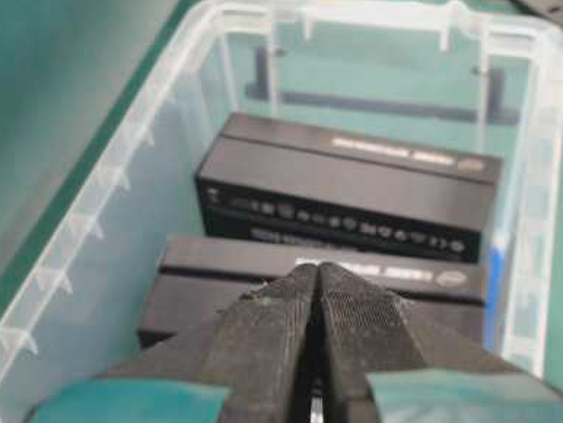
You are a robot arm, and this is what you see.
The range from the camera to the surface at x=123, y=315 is 40.7 cm.
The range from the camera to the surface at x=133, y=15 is 71.4 cm.
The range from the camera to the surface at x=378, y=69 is 48.0 cm.
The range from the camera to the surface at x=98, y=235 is 37.7 cm.
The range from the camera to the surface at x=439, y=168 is 44.3 cm.
